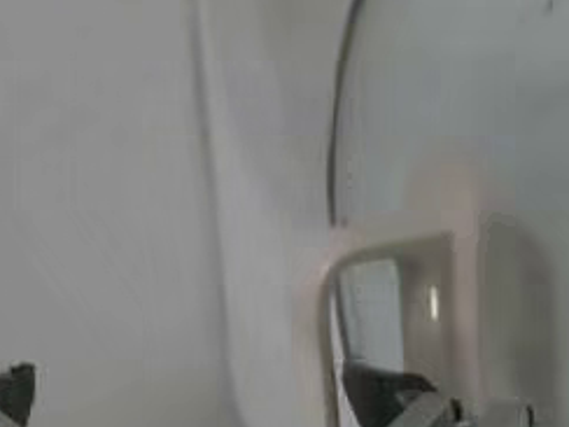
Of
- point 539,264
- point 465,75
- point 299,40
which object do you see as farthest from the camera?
point 299,40

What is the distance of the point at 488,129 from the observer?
244 mm

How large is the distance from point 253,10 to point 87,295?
28.7 centimetres

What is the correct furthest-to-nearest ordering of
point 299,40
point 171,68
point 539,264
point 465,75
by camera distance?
point 171,68 → point 299,40 → point 465,75 → point 539,264

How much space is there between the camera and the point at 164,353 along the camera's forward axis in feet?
2.122

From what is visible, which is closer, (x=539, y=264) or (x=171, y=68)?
(x=539, y=264)

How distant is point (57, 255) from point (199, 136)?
149mm

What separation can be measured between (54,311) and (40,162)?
0.124 m

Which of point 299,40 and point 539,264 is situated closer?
point 539,264

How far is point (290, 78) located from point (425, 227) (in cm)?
14.4

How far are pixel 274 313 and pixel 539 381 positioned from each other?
284mm

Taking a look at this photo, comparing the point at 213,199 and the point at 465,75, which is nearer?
the point at 465,75

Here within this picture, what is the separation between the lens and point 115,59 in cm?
57.8

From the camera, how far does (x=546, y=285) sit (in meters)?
0.230

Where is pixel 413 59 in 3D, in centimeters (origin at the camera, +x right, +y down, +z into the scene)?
(4.4, -5.4, 27.9)

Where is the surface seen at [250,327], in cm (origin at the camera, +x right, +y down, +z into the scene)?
(-2.7, 8.4, 57.2)

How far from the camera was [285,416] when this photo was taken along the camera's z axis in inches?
20.67

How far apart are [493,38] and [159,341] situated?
1.538 feet

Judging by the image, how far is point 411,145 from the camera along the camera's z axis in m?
0.291

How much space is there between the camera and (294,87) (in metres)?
0.405

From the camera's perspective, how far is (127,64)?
58.2 centimetres

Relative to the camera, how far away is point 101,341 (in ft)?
2.055

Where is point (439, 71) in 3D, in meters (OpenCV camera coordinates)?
(0.050, -0.047, 0.264)
